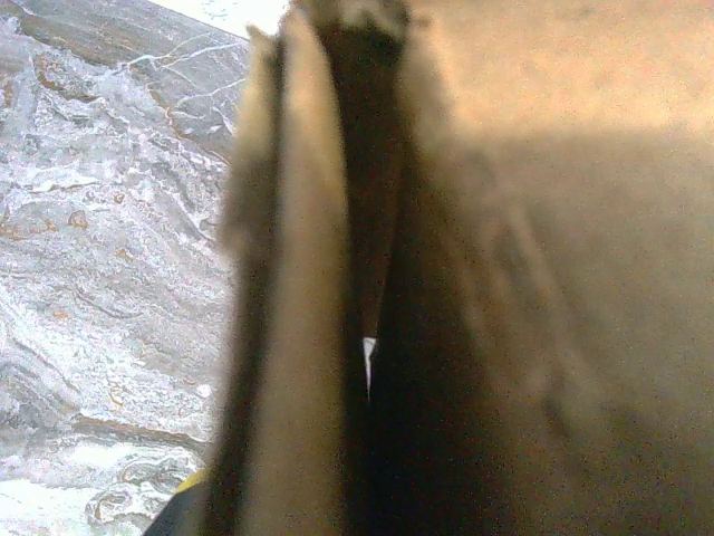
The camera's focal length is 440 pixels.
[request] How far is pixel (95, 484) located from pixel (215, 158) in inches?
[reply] The distance from pixel (95, 484) to pixel (215, 158) is 10.9 inches.
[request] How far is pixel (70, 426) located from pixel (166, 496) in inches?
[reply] The distance from pixel (70, 426) to pixel (166, 496) is 3.4 inches.
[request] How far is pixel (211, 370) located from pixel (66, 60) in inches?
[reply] The distance from pixel (211, 370) to pixel (66, 60) is 11.3 inches.
